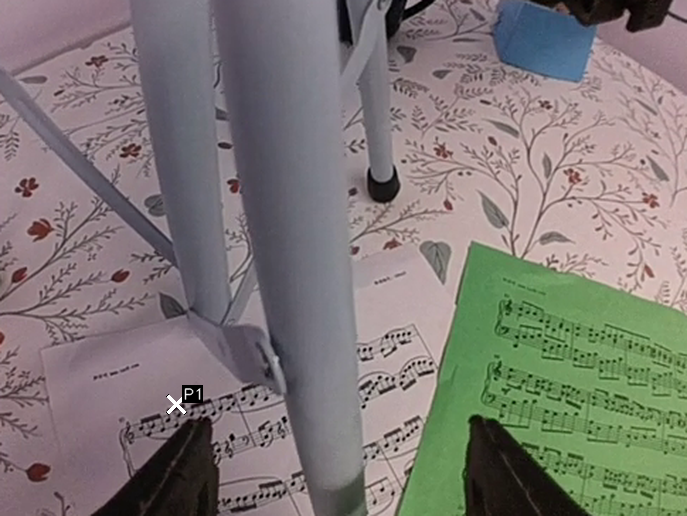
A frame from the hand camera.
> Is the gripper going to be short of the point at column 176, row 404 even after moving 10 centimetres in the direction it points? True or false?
False
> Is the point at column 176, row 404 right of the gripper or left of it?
Left
